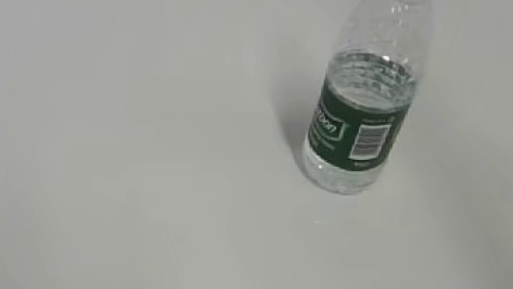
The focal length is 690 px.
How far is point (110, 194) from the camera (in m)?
0.454
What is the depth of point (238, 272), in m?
0.427
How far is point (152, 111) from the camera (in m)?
0.514
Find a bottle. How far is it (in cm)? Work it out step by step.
Pixel: (374, 73)
Opposite edges: (335, 48), (420, 80)
Span in pixels = sqrt((420 - 335)^2 + (80 - 48)^2) = 91 px
True span: about 5.5 cm
Depth = focal length * true span / span in pixels = 690 * 5.5 / 91 = 41.7 cm
